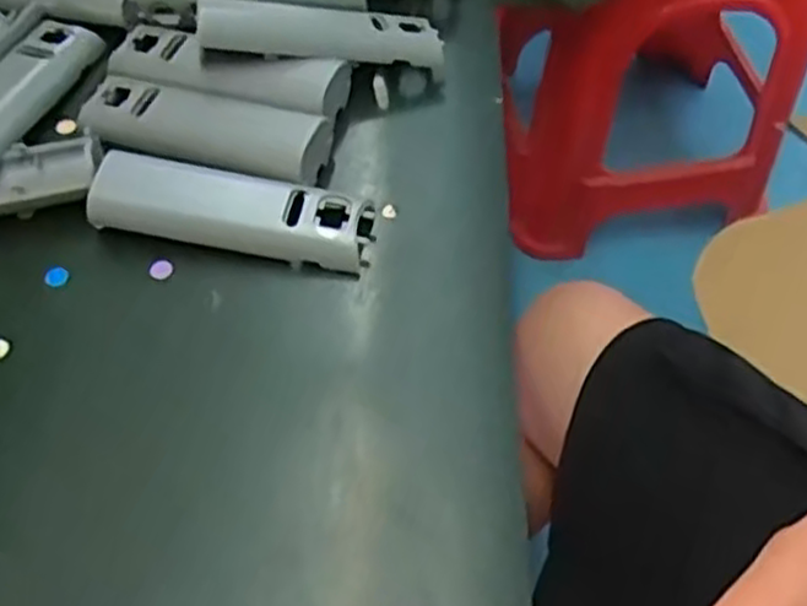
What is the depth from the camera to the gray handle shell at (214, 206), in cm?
33.0
